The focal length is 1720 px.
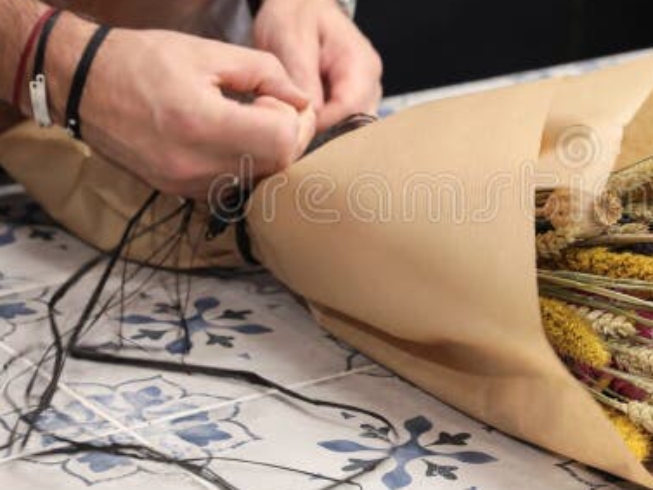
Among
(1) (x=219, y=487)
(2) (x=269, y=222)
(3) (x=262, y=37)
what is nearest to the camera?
(1) (x=219, y=487)

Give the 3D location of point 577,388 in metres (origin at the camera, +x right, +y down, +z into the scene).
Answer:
(0.15, 0.09, 1.02)

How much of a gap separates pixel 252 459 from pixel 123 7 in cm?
73

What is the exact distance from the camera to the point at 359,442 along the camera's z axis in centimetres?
108

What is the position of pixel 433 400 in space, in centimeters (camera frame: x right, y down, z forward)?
(7, 10, 115)

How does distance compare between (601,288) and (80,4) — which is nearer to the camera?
(601,288)

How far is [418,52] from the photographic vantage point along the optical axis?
3244mm

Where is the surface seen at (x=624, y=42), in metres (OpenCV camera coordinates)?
(0.62, -0.42, 3.53)

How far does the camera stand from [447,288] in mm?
1092

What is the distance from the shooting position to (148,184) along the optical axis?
4.45ft

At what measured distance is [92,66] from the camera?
1294mm

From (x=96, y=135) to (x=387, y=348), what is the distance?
292 mm

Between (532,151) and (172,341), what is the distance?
1.03 feet

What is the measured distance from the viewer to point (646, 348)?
1040mm

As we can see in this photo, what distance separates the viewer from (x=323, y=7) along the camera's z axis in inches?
59.4

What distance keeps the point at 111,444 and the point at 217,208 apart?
0.26 m

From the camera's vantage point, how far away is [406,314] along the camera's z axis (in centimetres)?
113

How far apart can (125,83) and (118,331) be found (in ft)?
0.59

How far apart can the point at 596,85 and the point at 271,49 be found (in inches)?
14.7

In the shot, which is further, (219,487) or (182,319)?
(182,319)

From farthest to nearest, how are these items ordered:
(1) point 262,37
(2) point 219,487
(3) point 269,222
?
(1) point 262,37 → (3) point 269,222 → (2) point 219,487

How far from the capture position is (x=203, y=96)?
123 centimetres
